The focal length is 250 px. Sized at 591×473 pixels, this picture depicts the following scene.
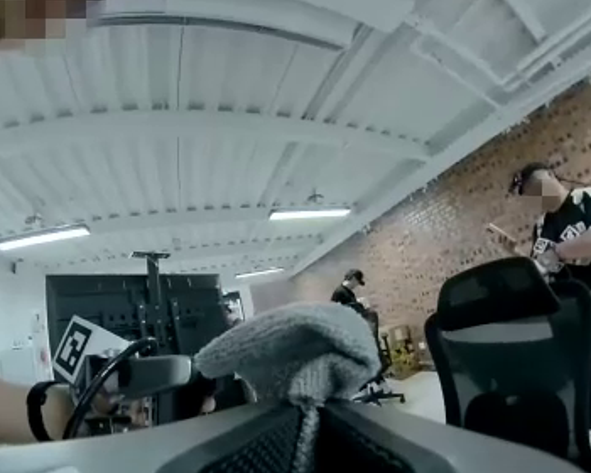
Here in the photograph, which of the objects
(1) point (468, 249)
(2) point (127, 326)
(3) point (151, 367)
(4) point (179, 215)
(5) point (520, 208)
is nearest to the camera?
(3) point (151, 367)

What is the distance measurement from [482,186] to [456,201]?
0.355 metres

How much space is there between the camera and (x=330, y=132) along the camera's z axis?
2387 mm

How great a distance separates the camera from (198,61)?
153.8cm

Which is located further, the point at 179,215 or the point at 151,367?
the point at 179,215

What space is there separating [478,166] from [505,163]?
30.9 cm

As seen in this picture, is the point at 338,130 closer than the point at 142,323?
No

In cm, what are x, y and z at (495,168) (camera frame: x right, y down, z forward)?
(204.4, -77.0, 218.4)

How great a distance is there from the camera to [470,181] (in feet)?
8.074

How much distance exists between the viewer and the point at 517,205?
197.9cm

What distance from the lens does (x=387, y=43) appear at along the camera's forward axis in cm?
163.0

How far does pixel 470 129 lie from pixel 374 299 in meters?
2.868

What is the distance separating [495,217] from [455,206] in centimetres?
51.7

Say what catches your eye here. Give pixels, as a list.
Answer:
- cloth (289, 342)

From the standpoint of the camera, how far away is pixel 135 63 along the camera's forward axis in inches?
54.97

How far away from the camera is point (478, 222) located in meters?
2.384

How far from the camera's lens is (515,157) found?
1.972 metres

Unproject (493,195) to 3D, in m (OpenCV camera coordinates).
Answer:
(2.037, -0.485, 2.211)
